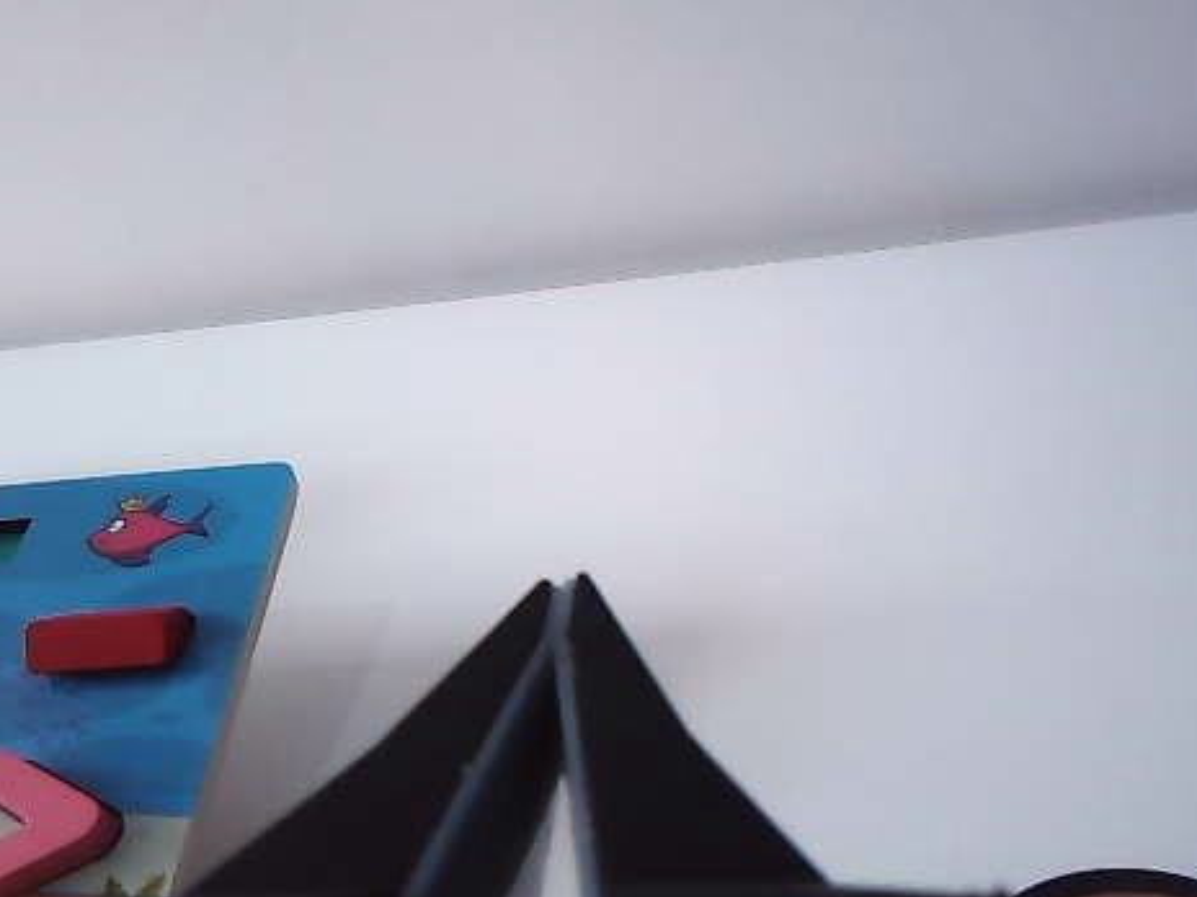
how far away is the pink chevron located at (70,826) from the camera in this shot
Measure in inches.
8

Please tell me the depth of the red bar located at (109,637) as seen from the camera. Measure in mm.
245

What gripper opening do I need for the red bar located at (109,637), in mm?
13

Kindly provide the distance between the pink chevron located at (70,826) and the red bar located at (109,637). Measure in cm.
4

